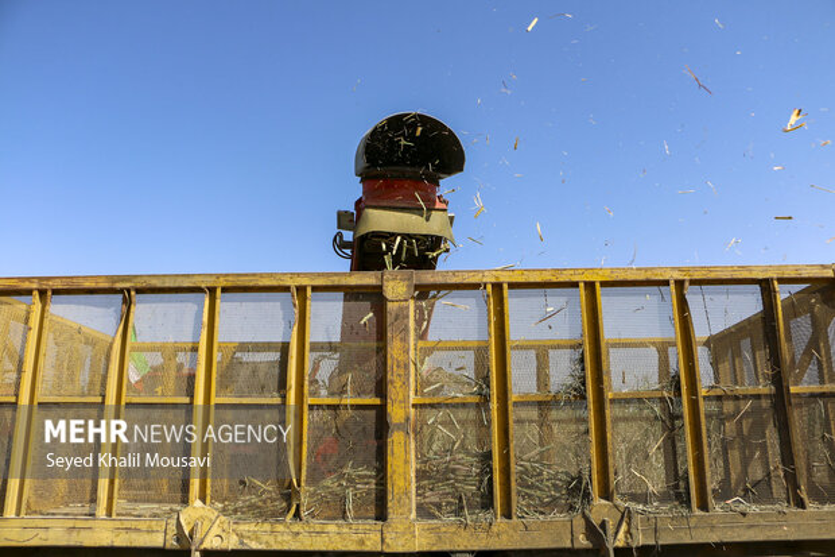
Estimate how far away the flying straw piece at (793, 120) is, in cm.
582.4
